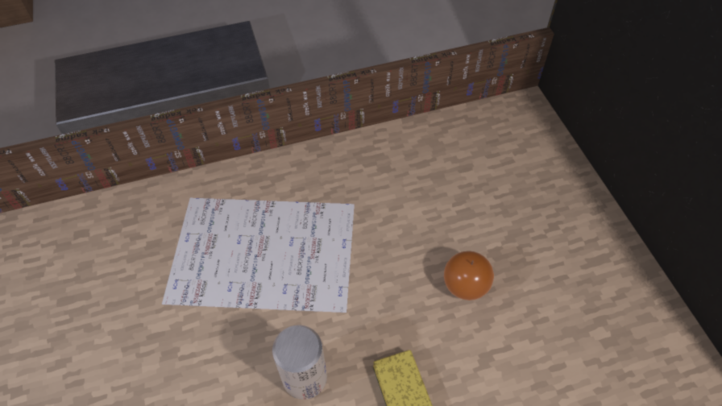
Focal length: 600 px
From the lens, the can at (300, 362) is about 31 inches away.
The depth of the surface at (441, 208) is 42 inches.
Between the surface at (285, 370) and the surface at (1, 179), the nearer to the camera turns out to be the surface at (285, 370).
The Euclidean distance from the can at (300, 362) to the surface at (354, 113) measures 21 inches.
